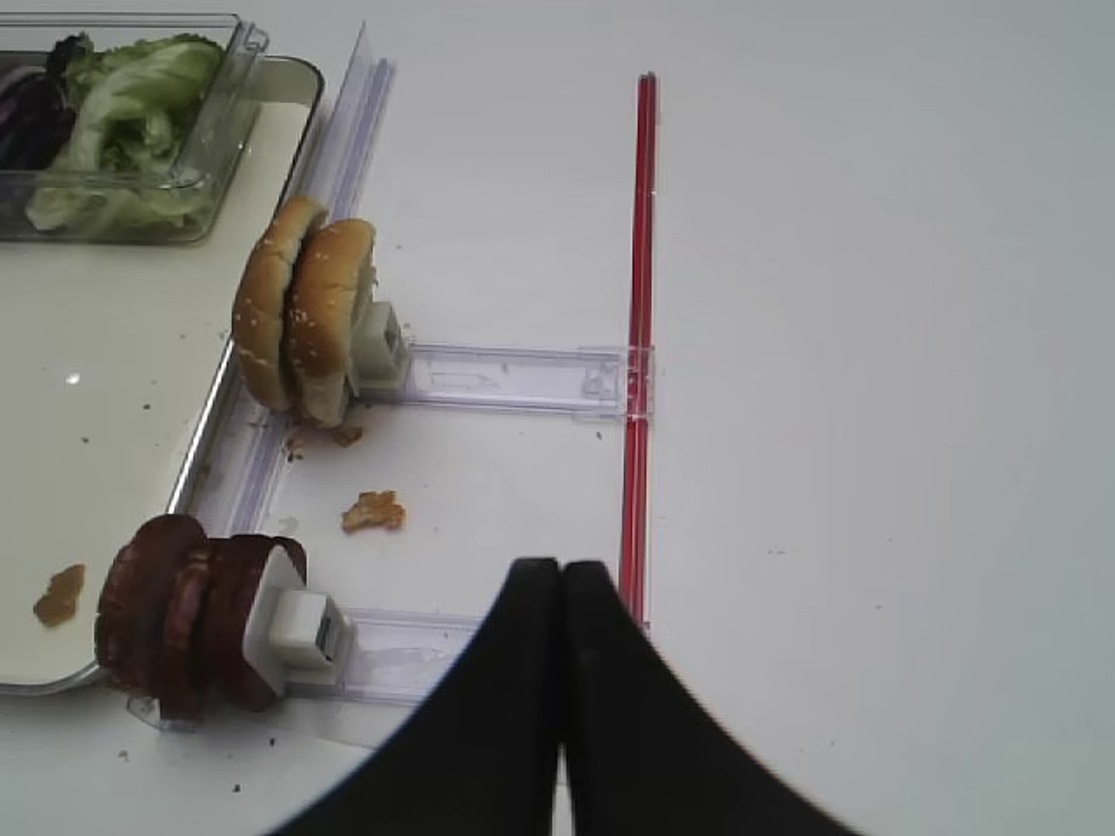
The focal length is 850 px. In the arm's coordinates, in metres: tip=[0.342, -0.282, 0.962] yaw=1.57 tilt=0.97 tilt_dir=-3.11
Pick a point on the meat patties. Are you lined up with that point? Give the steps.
Meat patties: at (187, 612)
Where the gripper would land if lowered straight down: (584, 799)
Error right in the image: about -0.121 m
Error up in the image: about 0.044 m
Image right, in the arm's axes = (cos(yaw), sin(yaw)) = (cos(1.57), sin(1.57)) = (0.001, 1.000)
Image up, in the arm's axes = (-sin(yaw), cos(yaw)) = (-1.000, 0.001)
Move = error right * image right + error up * image up = -0.121 * (0.001, 1.000) + 0.044 * (-1.000, 0.001) = (-0.044, -0.121) m
Goal = tip + move = (0.342, -0.282) + (-0.044, -0.121) = (0.298, -0.403) m
Distance to move = sqrt((-0.044)^2 + (-0.121)^2) = 0.129 m
Lined up (within 0.02 m)? 0.129 >= 0.02, so no
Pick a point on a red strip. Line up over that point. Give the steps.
Red strip: at (638, 333)
Where the gripper would land if lowered straight down: (584, 799)
Error right in the image: about 0.030 m
Error up in the image: about 0.201 m
Image right, in the arm's axes = (cos(yaw), sin(yaw)) = (cos(1.57), sin(1.57)) = (0.001, 1.000)
Image up, in the arm's axes = (-sin(yaw), cos(yaw)) = (-1.000, 0.001)
Move = error right * image right + error up * image up = 0.030 * (0.001, 1.000) + 0.201 * (-1.000, 0.001) = (-0.201, 0.030) m
Goal = tip + move = (0.342, -0.282) + (-0.201, 0.030) = (0.141, -0.252) m
Distance to move = sqrt((-0.201)^2 + 0.030^2) = 0.203 m
Lined up to begin with (within 0.02 m)? 0.203 >= 0.02, so no
